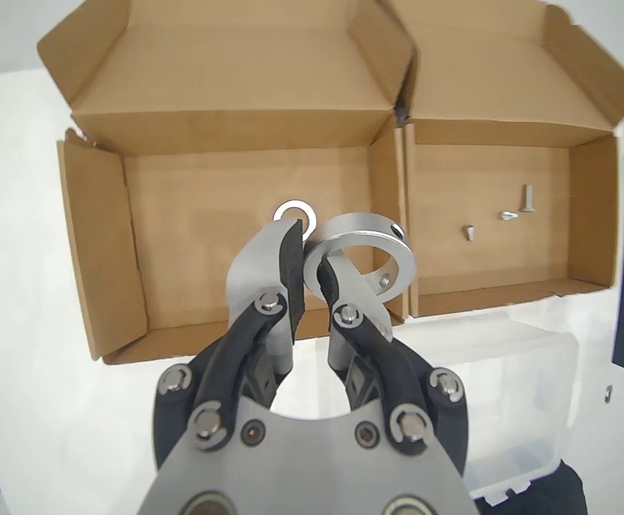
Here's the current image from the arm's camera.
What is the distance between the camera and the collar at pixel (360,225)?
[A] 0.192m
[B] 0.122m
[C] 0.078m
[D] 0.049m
B
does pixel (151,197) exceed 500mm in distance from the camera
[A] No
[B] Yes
A
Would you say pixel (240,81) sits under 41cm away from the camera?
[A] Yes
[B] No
A
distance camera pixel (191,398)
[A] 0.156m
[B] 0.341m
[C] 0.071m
C
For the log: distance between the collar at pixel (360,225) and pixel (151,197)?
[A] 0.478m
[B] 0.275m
B
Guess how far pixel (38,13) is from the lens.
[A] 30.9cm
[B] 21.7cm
A
